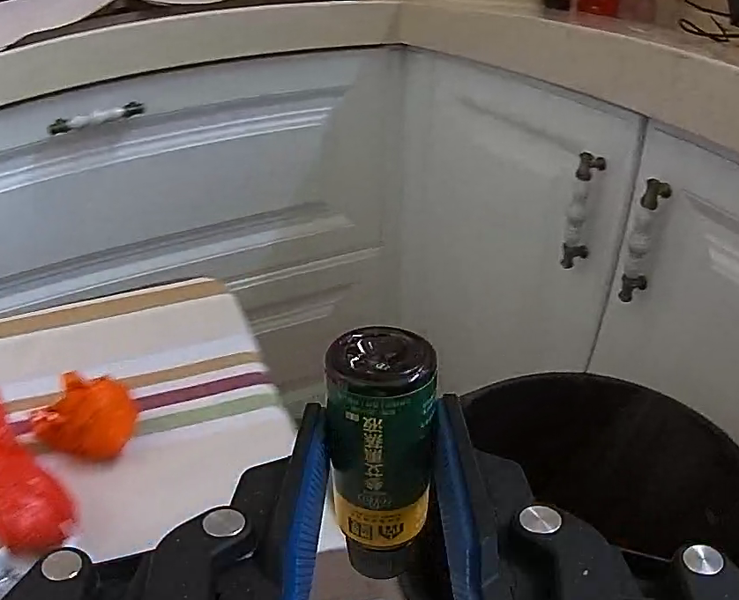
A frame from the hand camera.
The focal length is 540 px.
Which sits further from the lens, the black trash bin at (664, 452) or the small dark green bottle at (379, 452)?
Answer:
black trash bin
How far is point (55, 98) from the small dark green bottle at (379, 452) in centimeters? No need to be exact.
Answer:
61
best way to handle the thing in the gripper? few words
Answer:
Grip firmly, don't squeeze too hard
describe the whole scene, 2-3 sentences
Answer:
The view looks down past two gripper fingers with blue pads toward pale paneled cabinets under a beige countertop. A striped surface on the left has crumpled orange and red items on it, and a large round black container sits on the right. A bottle with a green and yellow label is held between the fingers.
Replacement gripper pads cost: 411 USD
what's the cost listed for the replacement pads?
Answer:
411 USD
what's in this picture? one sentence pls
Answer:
A gripper is holding a small dark bottle upside down in a kitchen with pale cabinets, next to a striped surface and a round black container.
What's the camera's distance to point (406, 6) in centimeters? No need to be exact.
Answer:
63
